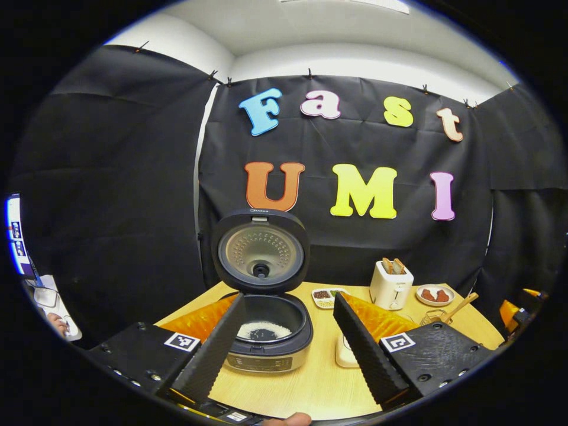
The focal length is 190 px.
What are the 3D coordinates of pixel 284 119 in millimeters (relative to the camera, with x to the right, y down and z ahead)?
(-6, -558, 888)

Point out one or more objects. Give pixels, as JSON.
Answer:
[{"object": "table", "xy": [321, 384]}]

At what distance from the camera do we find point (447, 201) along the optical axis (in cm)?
67.5

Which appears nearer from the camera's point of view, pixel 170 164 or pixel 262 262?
pixel 262 262

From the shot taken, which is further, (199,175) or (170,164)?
(199,175)

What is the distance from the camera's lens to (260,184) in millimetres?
919

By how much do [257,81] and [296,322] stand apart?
1.326 meters

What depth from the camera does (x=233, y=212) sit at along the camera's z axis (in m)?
0.365

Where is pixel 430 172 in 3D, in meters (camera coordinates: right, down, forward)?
(0.722, -0.235, 0.712)

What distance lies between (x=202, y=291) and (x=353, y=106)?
146.6 centimetres

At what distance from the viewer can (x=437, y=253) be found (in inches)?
28.09

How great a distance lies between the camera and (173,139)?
77.2cm

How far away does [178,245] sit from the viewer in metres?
0.867

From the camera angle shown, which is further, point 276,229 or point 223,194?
point 223,194

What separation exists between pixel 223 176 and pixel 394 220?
90.1cm

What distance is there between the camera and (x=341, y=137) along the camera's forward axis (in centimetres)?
83.5

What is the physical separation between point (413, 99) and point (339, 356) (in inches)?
52.39

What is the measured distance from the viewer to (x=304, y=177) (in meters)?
0.880
